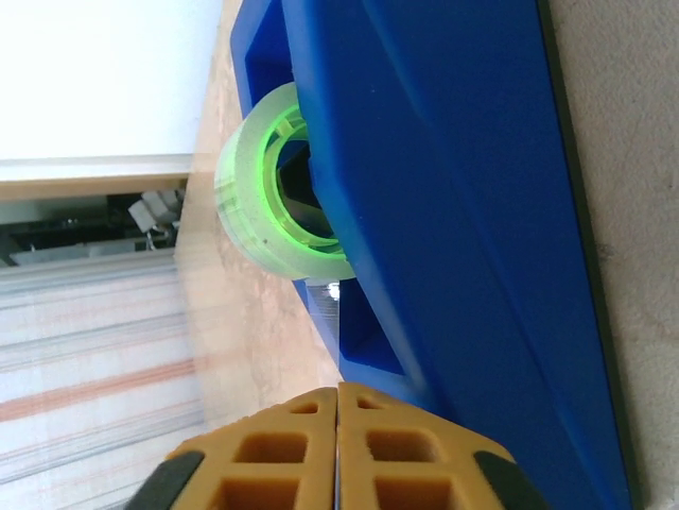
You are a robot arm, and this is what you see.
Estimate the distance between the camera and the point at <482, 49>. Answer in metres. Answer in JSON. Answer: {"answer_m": 0.090}
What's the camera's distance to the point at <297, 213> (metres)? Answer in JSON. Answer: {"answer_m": 0.088}
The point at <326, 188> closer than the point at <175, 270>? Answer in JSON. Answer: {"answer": true}
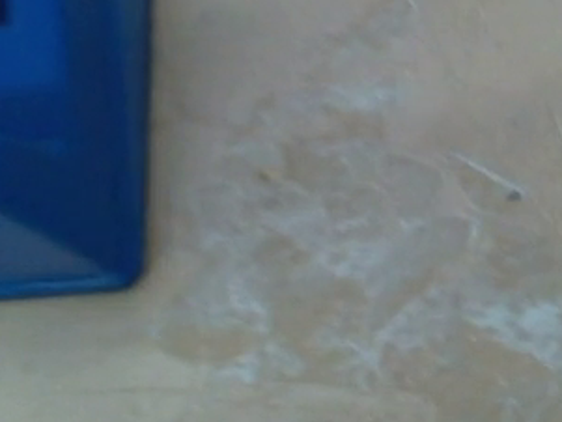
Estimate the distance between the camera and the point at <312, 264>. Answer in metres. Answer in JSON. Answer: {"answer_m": 0.188}
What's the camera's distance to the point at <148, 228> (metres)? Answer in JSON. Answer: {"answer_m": 0.195}
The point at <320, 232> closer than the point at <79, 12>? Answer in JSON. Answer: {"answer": false}
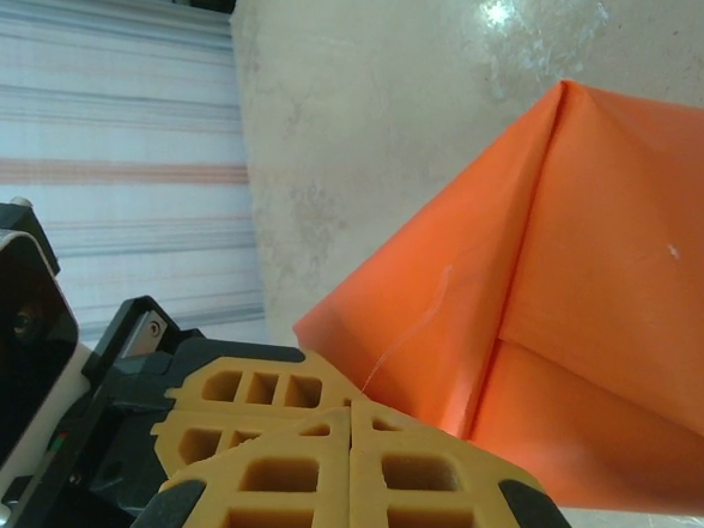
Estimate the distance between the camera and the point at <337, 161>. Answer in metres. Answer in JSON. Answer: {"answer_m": 0.473}
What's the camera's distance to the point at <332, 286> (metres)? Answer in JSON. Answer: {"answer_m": 0.500}
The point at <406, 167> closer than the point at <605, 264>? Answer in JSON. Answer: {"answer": false}
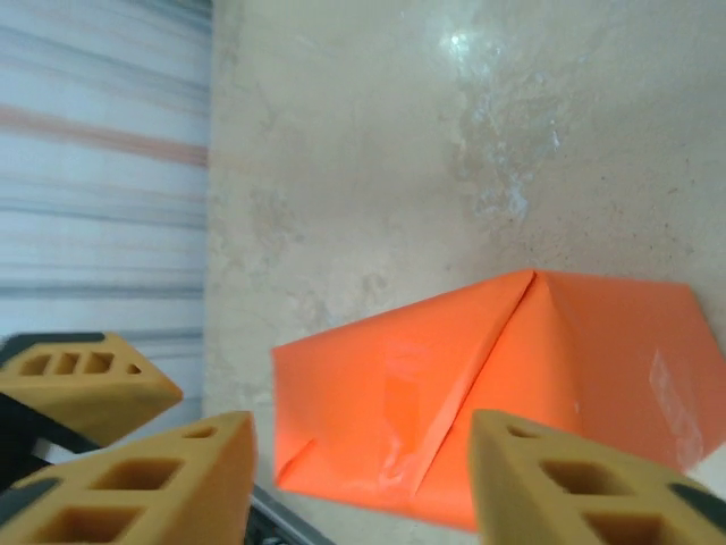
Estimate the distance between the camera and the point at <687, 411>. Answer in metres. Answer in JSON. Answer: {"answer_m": 0.159}
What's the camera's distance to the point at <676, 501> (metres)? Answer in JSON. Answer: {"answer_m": 0.059}
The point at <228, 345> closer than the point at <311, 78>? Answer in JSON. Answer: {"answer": false}
